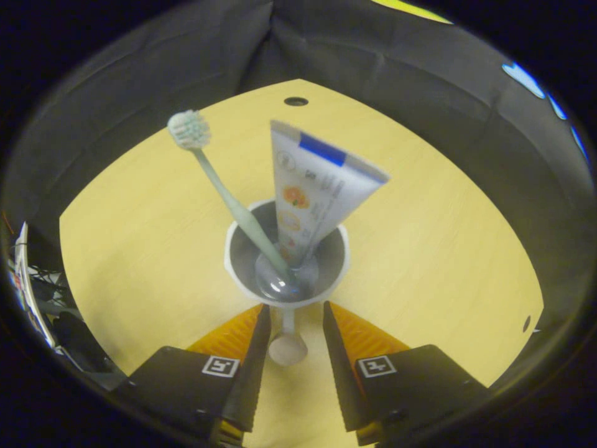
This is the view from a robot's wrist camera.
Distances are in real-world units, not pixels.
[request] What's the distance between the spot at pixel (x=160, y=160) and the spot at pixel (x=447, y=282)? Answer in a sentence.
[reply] The distance separating the spot at pixel (x=160, y=160) and the spot at pixel (x=447, y=282) is roughly 50.7 cm.
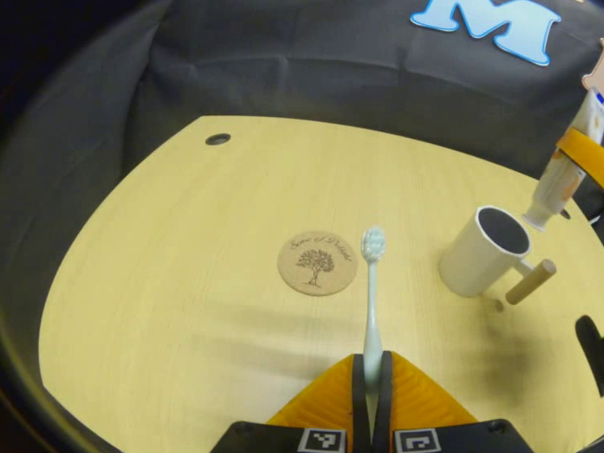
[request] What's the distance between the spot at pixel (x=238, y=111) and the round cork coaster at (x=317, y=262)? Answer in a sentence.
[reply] The distance separating the spot at pixel (x=238, y=111) and the round cork coaster at (x=317, y=262) is roughly 71.2 cm.
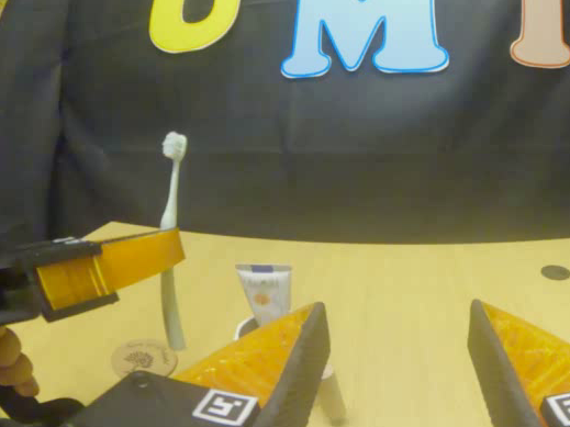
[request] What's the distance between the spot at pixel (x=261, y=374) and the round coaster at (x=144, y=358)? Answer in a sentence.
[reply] The distance separating the spot at pixel (x=261, y=374) and the round coaster at (x=144, y=358) is roughly 37.8 cm.
